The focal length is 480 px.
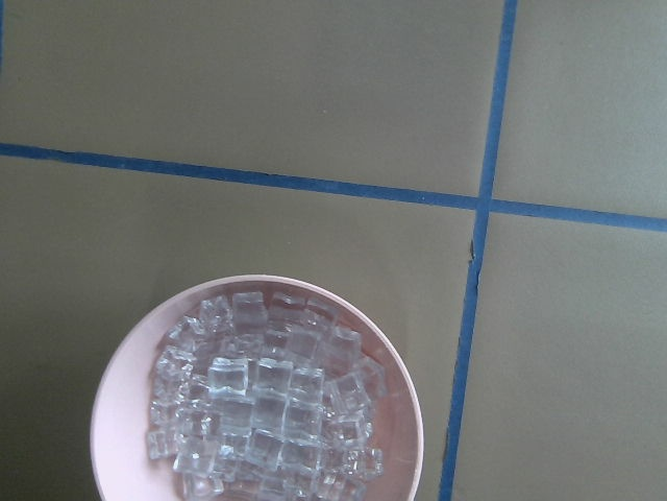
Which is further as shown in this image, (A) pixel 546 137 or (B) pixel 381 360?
(A) pixel 546 137

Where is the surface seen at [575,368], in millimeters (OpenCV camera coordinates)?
(191, 95, 381)

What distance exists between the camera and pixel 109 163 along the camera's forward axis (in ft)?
1.277

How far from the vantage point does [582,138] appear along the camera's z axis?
377mm

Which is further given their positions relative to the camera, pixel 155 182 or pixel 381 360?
pixel 155 182

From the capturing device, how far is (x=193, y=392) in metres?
0.340

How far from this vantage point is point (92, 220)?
0.390 meters

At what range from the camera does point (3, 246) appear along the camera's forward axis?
39.3 centimetres

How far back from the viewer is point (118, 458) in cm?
31.2

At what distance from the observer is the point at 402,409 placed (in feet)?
1.028

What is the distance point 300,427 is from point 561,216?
255mm

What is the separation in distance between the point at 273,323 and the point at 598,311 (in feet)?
0.836

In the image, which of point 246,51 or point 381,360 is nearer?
point 381,360

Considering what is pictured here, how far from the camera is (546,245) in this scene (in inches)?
14.97

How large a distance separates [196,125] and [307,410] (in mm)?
236

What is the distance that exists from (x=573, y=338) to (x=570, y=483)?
0.116 metres

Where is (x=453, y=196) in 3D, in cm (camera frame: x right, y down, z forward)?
(9.4, -4.1, 38.1)

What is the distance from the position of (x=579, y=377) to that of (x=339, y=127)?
275mm

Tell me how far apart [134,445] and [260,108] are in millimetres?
265

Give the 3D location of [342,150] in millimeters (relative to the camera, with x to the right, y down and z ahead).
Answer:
(6, -78, 384)

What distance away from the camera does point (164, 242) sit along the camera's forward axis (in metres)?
0.389
